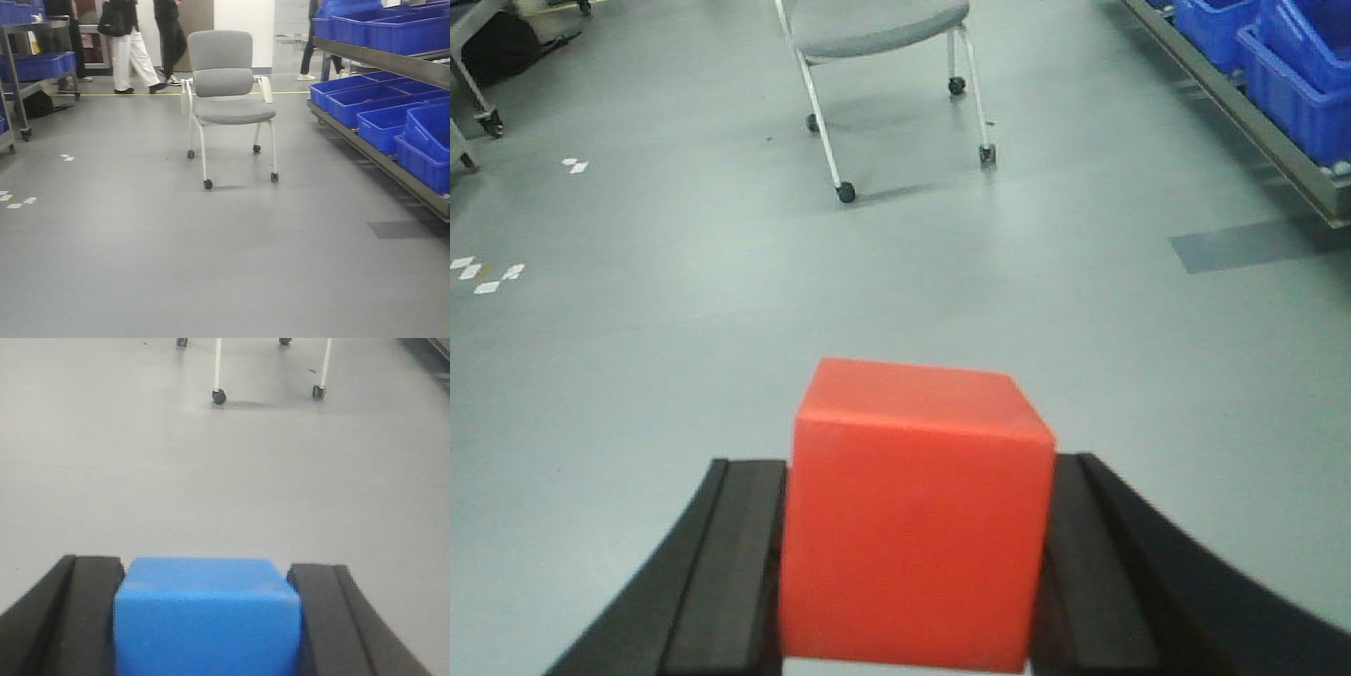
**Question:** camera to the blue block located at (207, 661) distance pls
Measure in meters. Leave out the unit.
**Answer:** 0.10

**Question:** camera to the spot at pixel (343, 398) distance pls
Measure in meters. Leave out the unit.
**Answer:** 2.20

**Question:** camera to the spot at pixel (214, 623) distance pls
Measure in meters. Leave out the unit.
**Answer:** 0.10

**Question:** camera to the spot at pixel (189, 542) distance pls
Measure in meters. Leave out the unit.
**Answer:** 1.45

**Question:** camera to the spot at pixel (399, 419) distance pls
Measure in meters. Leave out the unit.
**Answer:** 2.10

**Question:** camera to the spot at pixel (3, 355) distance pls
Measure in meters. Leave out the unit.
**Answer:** 2.27

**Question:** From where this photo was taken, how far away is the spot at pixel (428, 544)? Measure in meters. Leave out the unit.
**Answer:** 1.53

